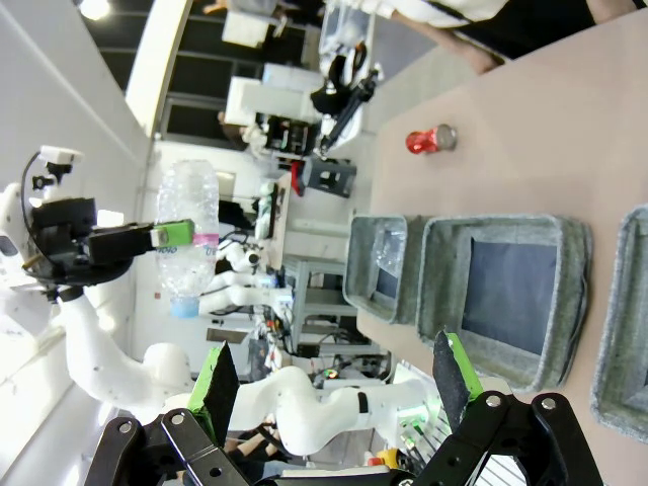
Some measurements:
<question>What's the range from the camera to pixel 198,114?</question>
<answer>Somewhere near 533.4 cm.</answer>
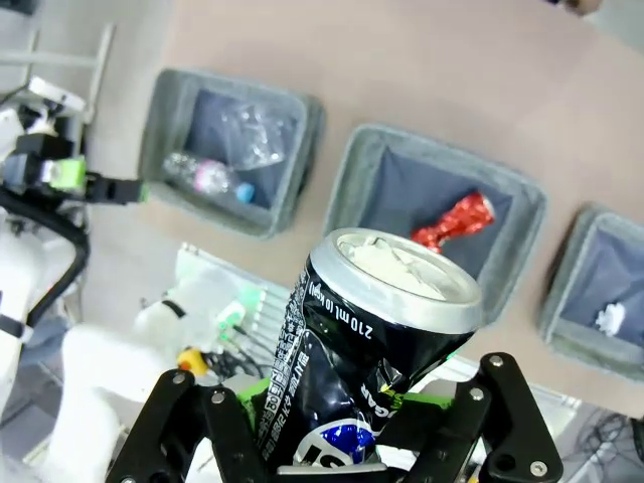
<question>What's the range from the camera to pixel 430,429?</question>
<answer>Somewhere near 9.8 cm.</answer>
